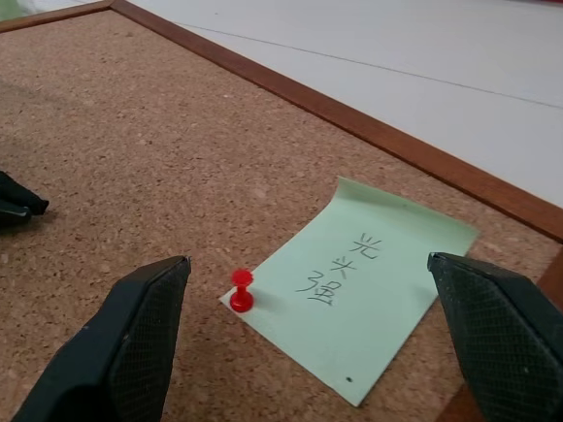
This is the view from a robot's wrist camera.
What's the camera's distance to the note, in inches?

4.7

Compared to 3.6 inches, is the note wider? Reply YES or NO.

NO

